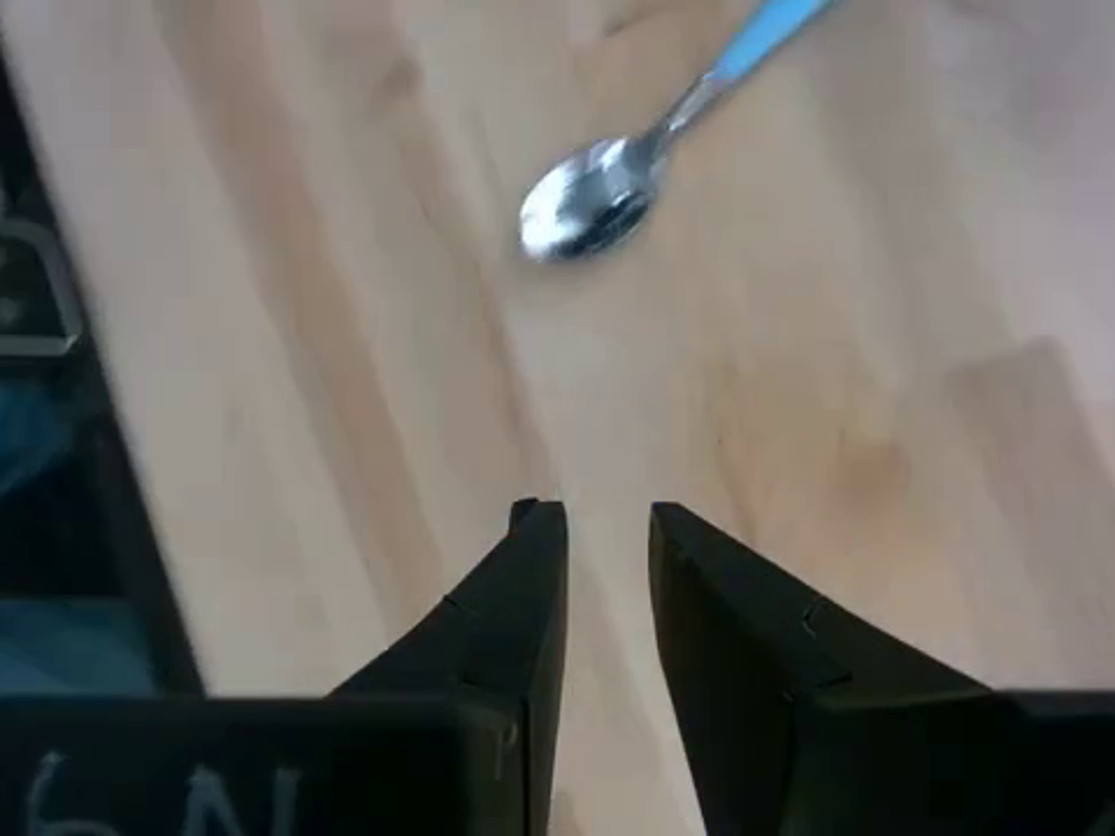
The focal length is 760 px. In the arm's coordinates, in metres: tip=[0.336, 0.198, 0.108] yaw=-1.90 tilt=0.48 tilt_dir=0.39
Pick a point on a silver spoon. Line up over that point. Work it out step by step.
Silver spoon: pixel (588, 200)
Going straight down, the gripper lands at: (715, 481)
Offset right in the picture ≈ -0.032 m
Offset up in the picture ≈ 0.078 m
Picture right, in the arm's axes = (cos(yaw), sin(yaw)) = (cos(-1.90), sin(-1.90)) = (-0.323, -0.946)
Picture up, in the arm's axes = (-sin(yaw), cos(yaw)) = (0.946, -0.323)
Move = offset right × picture right + offset up × picture up = -0.032 × (-0.323, -0.946) + 0.078 × (0.946, -0.323) = (0.084, 0.005) m
New position = tip + move = (0.336, 0.198) + (0.084, 0.005) = (0.420, 0.203) m
Length of the move = √(0.084² + 0.005²) = 0.084 m
Lined up before moving (within 0.02 m)? 0.084 ≥ 0.02, so no
